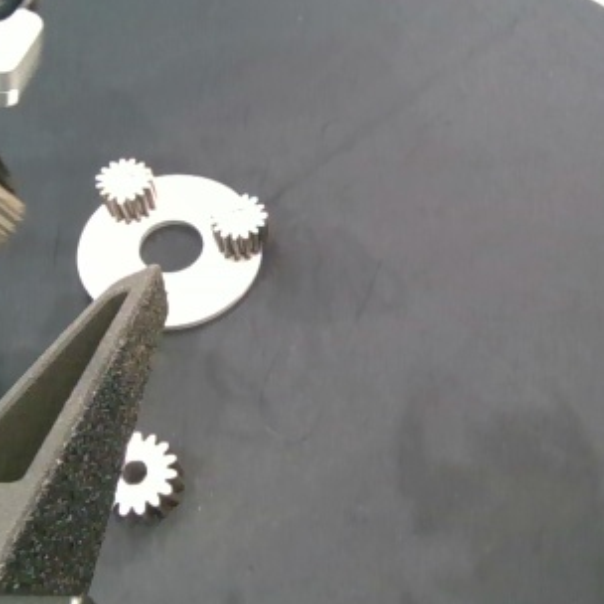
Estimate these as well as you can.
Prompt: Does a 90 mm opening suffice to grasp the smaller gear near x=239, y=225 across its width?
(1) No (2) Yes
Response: (2) Yes

